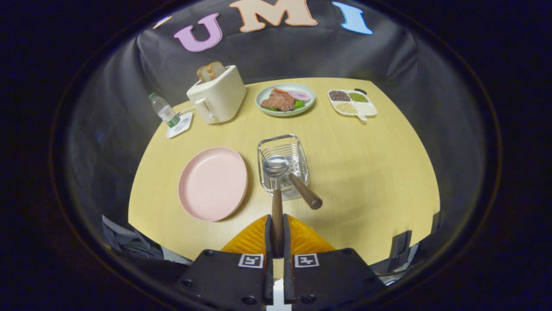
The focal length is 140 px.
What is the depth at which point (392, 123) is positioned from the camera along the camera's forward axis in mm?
363

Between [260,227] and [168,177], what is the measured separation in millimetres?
438

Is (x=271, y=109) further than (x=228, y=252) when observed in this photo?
Yes

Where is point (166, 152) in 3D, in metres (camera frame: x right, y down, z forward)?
(-0.456, -0.040, 0.436)

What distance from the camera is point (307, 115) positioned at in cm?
42.1

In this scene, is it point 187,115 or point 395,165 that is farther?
point 187,115

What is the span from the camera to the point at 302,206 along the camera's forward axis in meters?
0.278

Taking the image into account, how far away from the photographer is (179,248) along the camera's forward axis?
0.752 feet

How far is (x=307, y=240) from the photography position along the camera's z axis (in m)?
0.091

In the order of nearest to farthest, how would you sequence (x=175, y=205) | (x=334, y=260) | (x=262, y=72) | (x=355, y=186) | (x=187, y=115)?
(x=334, y=260) < (x=355, y=186) < (x=175, y=205) < (x=187, y=115) < (x=262, y=72)

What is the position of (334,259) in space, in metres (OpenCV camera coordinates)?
(0.032, 0.065, 0.057)

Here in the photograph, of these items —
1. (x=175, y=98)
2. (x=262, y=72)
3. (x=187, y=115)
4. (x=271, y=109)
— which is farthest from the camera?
(x=175, y=98)

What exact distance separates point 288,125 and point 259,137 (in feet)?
0.320

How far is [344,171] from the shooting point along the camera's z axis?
1.009 ft

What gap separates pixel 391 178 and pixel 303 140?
0.268 meters

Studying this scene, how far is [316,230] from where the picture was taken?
24.3 centimetres

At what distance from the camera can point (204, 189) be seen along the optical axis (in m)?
0.325

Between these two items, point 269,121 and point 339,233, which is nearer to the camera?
point 339,233

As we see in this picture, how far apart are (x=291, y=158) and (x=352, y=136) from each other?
0.643ft

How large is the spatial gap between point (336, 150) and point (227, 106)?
0.363m

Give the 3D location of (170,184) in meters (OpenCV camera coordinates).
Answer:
(-0.352, 0.087, 0.353)

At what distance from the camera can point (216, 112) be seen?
40.1 centimetres

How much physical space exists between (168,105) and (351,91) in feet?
2.396
